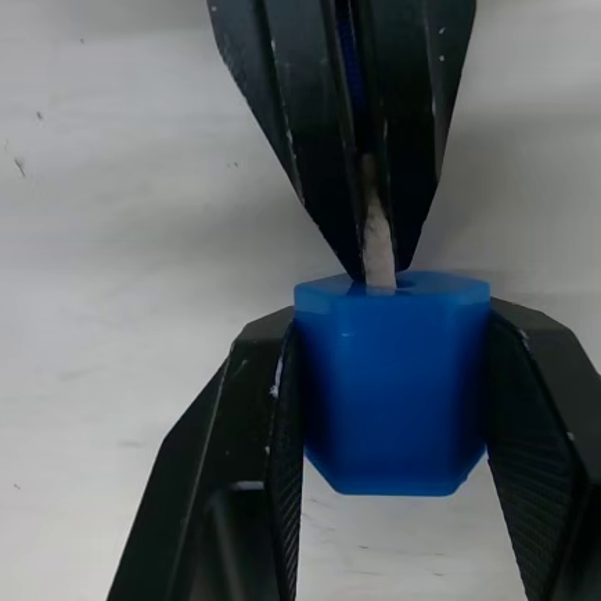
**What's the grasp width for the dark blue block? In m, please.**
0.026 m

